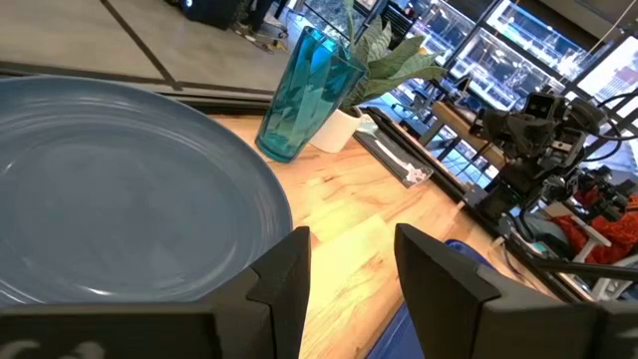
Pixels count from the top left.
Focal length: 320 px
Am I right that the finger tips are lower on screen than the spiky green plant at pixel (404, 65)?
yes
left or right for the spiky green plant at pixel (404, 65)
right
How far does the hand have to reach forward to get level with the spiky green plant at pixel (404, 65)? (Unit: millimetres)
431
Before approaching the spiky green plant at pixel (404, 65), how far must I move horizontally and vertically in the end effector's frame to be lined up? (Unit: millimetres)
right: 115 and up: 57
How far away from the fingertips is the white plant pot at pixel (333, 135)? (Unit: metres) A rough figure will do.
0.43
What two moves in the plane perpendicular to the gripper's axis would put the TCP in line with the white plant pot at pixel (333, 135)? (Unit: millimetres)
right: 7 and down: 51
